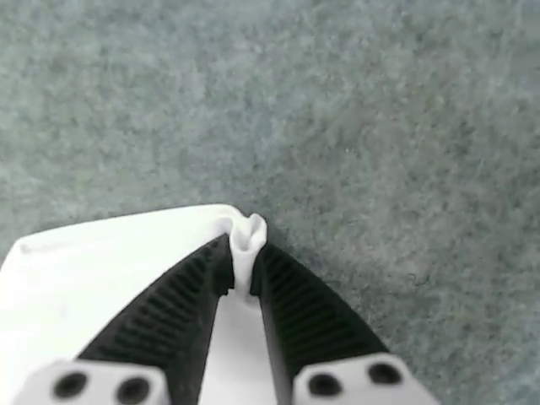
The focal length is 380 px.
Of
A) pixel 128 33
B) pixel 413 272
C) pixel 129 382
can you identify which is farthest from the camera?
pixel 413 272

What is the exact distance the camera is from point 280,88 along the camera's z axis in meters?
0.10

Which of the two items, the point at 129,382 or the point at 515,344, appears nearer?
the point at 129,382

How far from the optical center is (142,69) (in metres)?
0.10

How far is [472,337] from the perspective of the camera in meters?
0.13

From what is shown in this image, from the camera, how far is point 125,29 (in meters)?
0.10

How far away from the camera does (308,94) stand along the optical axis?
0.336 feet

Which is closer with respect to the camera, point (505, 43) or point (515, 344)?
point (505, 43)

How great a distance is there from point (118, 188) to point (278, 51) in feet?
0.19

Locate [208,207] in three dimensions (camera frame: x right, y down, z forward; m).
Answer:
(-0.017, 0.003, 0.113)

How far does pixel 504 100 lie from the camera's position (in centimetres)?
10.3

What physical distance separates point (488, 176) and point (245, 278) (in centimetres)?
7.7

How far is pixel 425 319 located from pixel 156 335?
88 mm

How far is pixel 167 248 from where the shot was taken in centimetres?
11.7

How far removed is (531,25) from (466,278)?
74 mm

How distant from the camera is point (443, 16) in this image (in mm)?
96

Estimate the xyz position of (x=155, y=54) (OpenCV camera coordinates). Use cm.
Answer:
(-2.8, -3.7, 9.9)

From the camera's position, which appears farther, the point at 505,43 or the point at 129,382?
the point at 505,43

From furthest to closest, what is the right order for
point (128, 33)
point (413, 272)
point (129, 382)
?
1. point (413, 272)
2. point (128, 33)
3. point (129, 382)

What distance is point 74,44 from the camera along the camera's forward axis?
0.10 metres

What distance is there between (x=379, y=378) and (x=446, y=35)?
3.28 inches

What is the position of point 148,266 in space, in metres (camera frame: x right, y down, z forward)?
(-0.036, 0.021, 0.117)

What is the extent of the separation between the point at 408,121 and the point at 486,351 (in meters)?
0.09
